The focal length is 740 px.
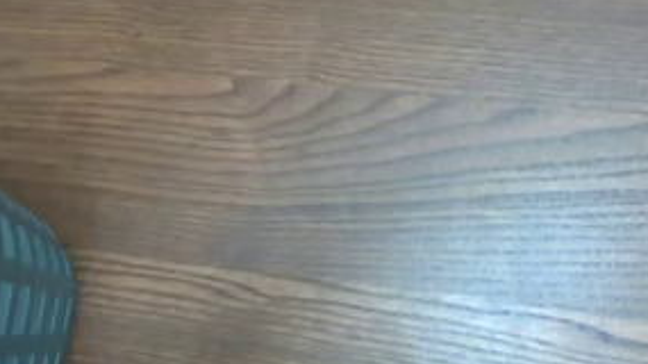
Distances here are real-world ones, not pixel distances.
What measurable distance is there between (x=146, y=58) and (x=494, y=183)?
0.237m

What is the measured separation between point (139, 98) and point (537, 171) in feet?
0.835

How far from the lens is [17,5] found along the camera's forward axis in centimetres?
50.1

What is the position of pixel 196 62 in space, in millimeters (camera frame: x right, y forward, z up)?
(-84, 484, 79)

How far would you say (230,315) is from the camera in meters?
0.447

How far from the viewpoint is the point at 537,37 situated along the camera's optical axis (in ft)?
1.555

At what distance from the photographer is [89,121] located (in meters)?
0.479

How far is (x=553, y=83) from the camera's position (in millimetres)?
467

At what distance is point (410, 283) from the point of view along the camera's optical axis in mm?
446

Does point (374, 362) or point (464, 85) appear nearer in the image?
point (374, 362)

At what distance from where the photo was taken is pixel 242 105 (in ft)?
1.559

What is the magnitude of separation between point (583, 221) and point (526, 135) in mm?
61

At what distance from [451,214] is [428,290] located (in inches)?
1.86

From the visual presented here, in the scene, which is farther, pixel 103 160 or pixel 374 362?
pixel 103 160

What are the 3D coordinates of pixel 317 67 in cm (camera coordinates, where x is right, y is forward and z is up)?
(-0.5, 47.8, 7.3)

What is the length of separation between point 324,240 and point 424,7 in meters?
0.162

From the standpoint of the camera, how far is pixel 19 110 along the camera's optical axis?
484 millimetres

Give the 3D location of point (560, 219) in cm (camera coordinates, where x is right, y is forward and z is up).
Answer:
(13.8, 44.9, -2.2)

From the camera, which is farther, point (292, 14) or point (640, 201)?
point (292, 14)

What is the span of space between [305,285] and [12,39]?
0.869 ft

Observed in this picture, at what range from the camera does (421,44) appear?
0.477m
